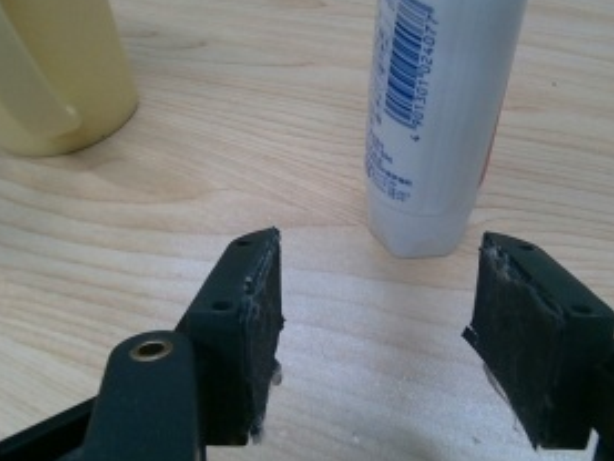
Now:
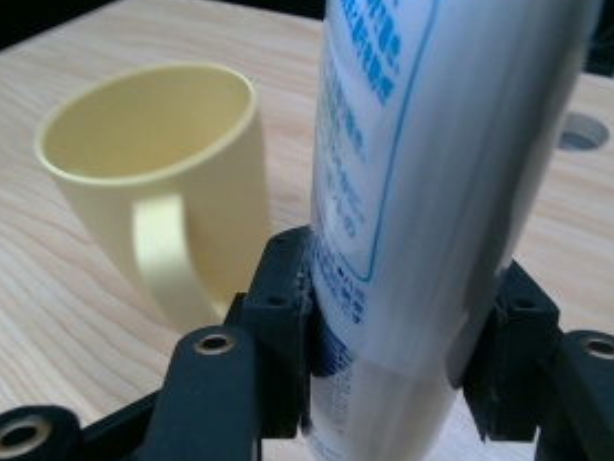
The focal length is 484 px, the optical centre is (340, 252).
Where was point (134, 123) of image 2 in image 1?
out of view
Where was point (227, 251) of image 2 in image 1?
[53, 28]
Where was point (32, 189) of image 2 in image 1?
out of view
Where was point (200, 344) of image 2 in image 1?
on the gripper
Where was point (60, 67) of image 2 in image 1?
out of view
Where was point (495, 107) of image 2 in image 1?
moved
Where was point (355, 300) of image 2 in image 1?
moved
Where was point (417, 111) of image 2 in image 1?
moved
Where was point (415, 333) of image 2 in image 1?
moved
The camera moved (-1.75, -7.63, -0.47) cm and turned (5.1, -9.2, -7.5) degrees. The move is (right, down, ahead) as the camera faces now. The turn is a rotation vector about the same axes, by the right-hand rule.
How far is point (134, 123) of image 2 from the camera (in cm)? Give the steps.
Same point in image 1: out of view, so can't triangulate
Depth by eye ~ 22.6 cm
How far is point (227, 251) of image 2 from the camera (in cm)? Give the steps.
Same point in image 1: (53, 28)
Lens distortion: small
With the camera's turn undone = (53, 28) rotated by (-5.1, 9.2, 7.5) degrees = (182, 65)
Parallax in y = 65 - 251 = -186 px
Pixels from centre = 65 - 252 = -187 px
Depth = (focal length * move down - pixels from centre * move ahead) / parallax = (484 * (-7.63) - (-187) * (-0.47)) / (-186) = (-3692.92 - 87.89) / (-186) = -3780.81 / (-186) = 20.3 cm
